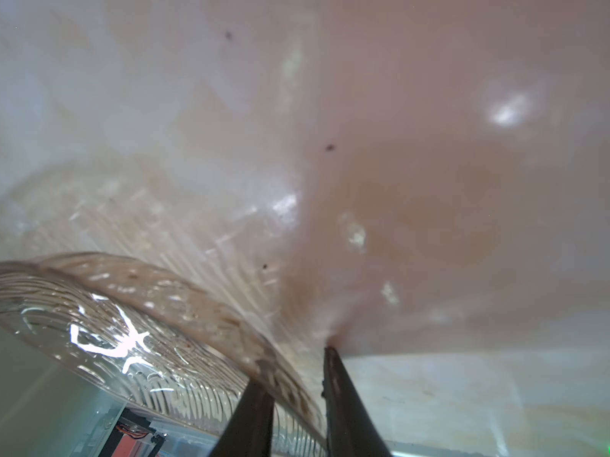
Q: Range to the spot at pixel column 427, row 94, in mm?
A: Roughly 38 mm from the viewpoint.
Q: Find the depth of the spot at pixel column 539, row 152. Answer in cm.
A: Estimated at 4.0 cm.
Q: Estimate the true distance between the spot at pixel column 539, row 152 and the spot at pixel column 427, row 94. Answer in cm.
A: My estimate is 1.9 cm.
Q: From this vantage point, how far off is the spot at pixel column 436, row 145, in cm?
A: 4.3 cm or so.
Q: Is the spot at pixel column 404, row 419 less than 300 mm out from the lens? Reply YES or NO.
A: YES.
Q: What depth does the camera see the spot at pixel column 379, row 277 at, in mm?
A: I'd estimate 66 mm.
